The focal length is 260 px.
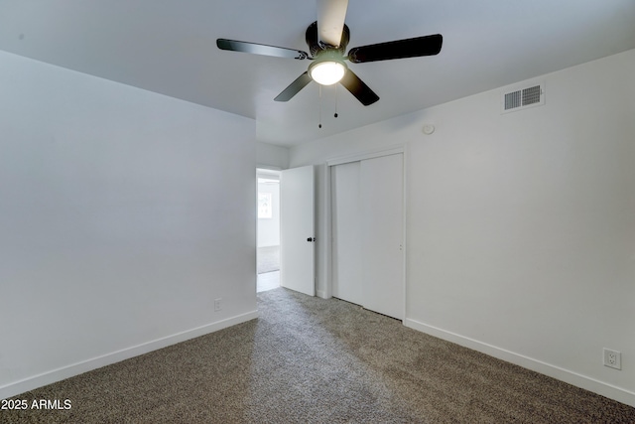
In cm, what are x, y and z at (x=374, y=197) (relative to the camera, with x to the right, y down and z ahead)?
(74, -19, 343)

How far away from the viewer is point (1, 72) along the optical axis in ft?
6.16

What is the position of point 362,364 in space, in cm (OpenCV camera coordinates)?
(39, 133, 229)

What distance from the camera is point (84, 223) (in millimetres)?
2184

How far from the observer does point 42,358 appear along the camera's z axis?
201 centimetres

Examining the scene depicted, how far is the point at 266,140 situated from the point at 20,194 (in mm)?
2821

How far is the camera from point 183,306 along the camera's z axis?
2.72 metres

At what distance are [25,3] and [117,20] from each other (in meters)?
0.43

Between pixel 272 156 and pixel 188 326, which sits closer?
pixel 188 326

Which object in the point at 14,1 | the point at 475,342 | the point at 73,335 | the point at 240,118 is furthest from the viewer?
the point at 240,118

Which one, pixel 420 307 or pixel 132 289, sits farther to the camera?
pixel 420 307

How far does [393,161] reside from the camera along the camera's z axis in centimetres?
324

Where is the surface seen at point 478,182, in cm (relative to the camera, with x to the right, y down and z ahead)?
(155, -29, 253)

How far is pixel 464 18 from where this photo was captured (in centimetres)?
155

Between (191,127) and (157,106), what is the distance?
0.35 metres

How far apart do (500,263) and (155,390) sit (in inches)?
119

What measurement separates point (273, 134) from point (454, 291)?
10.0 feet

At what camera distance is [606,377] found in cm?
192

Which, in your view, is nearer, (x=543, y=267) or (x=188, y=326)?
(x=543, y=267)

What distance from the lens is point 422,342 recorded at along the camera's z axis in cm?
269

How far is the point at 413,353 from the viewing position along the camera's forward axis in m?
2.49

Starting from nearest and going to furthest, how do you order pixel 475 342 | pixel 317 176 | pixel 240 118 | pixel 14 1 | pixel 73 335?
pixel 14 1, pixel 73 335, pixel 475 342, pixel 240 118, pixel 317 176

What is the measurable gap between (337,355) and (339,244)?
171cm
